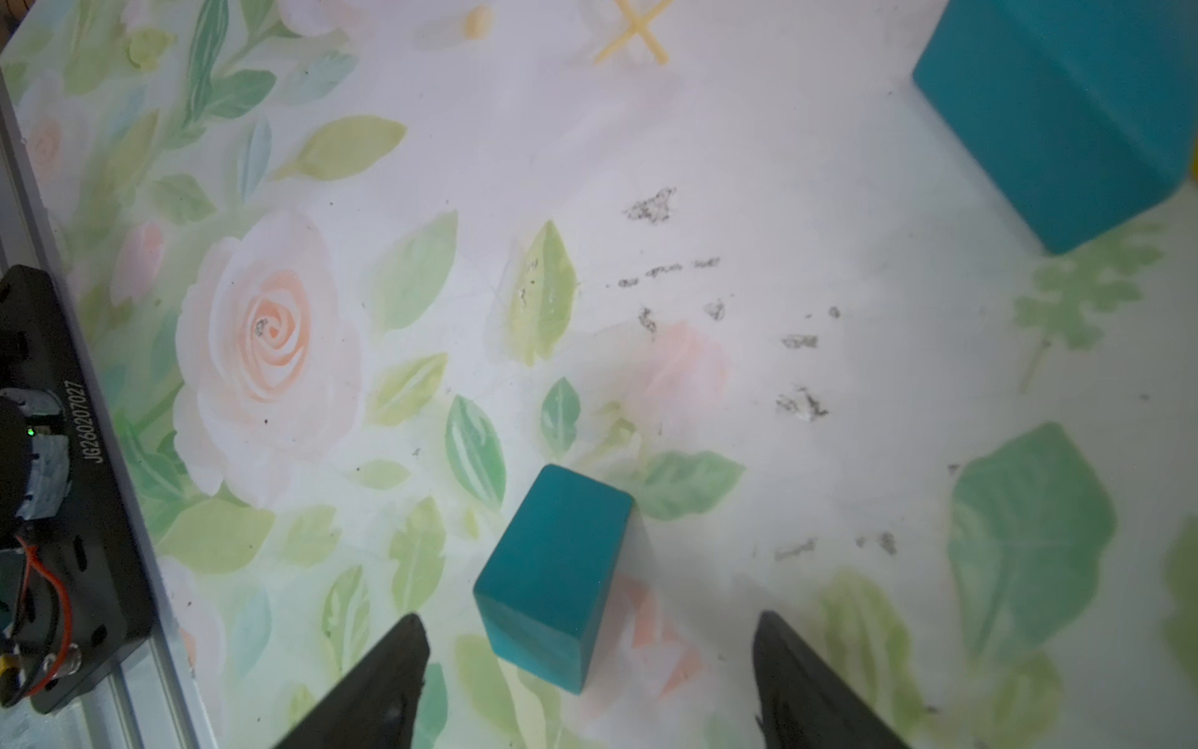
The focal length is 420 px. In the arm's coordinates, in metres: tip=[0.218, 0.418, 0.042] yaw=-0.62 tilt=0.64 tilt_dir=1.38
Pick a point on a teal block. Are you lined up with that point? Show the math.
Teal block: pixel (543, 586)
Where the gripper would land if it went straight down: (600, 617)
Offset right in the picture ≈ -0.015 m
Offset up in the picture ≈ 0.005 m
Picture right, in the arm's axes = (cos(yaw), sin(yaw)) = (cos(-0.62), sin(-0.62)) = (0.814, -0.581)
Picture up, in the arm's axes = (-sin(yaw), cos(yaw)) = (0.581, 0.814)
Move = offset right × picture right + offset up × picture up = -0.015 × (0.814, -0.581) + 0.005 × (0.581, 0.814) = (-0.009, 0.013) m
Target = tip + move = (0.218, 0.418) + (-0.009, 0.013) = (0.209, 0.431) m
Distance to move = √((-0.009)² + 0.013²) = 0.016 m
Lined up (within 0.02 m)? 0.016 < 0.02, so yes
